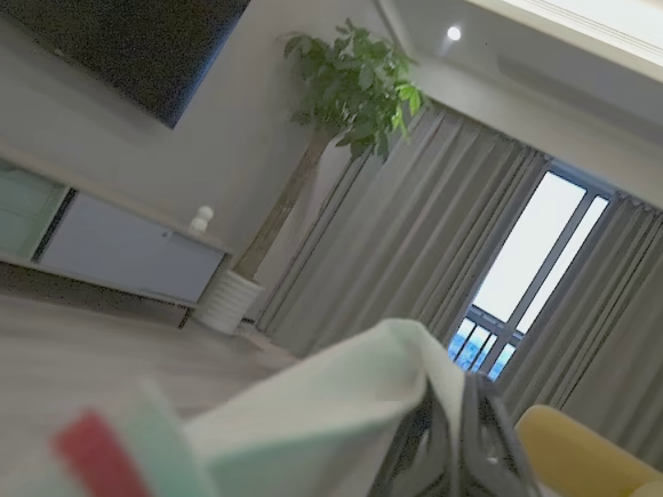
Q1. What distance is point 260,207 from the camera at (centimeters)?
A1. 374.3 cm

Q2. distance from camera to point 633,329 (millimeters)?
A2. 3137 mm

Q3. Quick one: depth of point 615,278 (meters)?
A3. 3.280 m

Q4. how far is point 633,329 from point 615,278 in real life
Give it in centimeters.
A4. 34.7 cm

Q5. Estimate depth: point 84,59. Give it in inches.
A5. 96.7 in

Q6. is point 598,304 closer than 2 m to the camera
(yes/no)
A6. no

